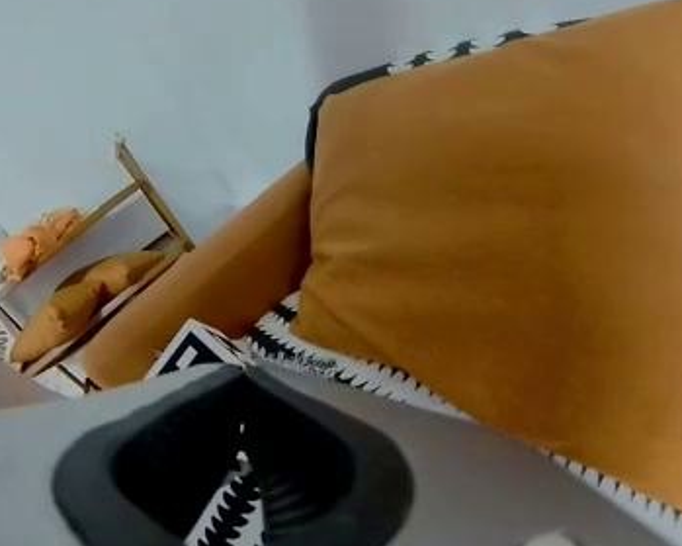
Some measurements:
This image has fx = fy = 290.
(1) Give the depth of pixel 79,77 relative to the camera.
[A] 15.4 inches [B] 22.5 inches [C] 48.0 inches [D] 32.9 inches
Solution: B
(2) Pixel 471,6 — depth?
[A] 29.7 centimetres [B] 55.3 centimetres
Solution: A
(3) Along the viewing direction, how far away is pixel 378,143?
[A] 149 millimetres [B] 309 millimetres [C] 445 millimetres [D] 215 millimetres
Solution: B
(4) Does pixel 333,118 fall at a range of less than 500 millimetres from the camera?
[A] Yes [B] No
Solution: A
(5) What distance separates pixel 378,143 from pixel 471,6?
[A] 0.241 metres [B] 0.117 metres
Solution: A
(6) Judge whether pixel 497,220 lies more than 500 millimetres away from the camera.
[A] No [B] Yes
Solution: A
